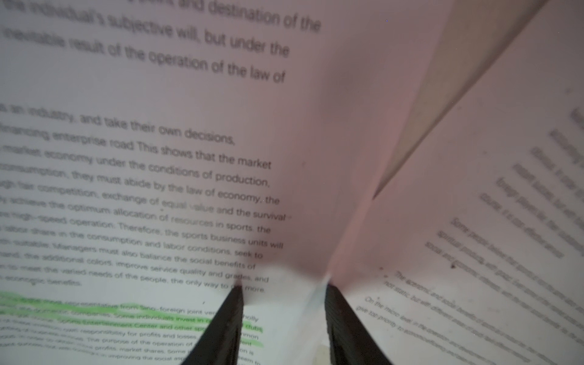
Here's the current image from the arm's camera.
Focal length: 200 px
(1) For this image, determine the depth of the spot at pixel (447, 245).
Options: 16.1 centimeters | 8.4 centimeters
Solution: 8.4 centimeters
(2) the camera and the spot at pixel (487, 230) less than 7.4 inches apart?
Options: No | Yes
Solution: Yes
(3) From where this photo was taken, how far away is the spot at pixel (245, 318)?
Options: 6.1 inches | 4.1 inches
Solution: 4.1 inches
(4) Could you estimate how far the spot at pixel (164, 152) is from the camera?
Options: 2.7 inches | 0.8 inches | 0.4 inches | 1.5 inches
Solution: 2.7 inches
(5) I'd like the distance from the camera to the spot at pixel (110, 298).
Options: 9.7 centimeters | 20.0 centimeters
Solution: 9.7 centimeters
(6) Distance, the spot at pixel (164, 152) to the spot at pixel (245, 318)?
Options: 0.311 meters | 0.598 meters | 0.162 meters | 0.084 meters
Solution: 0.084 meters
